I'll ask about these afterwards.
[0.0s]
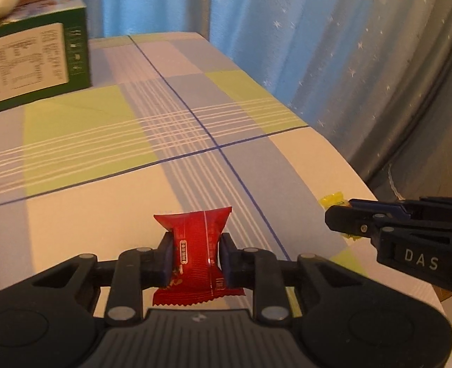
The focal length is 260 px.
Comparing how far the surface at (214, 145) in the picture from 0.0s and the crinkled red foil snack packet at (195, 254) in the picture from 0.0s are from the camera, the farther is the surface at (214, 145) in the picture from 0.0s.
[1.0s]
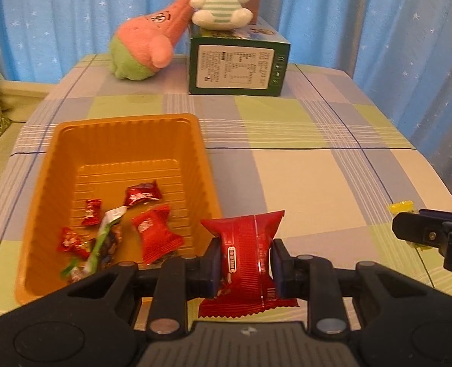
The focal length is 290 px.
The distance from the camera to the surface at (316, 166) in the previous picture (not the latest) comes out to 32.6 centimeters.
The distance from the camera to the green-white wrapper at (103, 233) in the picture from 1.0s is 29.8 centimeters.
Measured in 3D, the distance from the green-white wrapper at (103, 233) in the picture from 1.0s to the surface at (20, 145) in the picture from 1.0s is 29.2 centimeters.
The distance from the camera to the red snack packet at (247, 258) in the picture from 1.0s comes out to 13.2 centimeters.
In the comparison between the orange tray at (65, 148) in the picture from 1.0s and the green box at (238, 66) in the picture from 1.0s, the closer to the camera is the orange tray.
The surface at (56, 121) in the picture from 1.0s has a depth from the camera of 46.6 centimeters.
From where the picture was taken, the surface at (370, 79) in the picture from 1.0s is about 87.8 centimeters away.
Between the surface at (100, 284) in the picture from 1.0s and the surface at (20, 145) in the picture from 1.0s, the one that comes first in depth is the surface at (100, 284) in the picture from 1.0s.
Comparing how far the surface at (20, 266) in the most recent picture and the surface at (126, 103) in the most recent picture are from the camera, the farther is the surface at (126, 103) in the most recent picture.
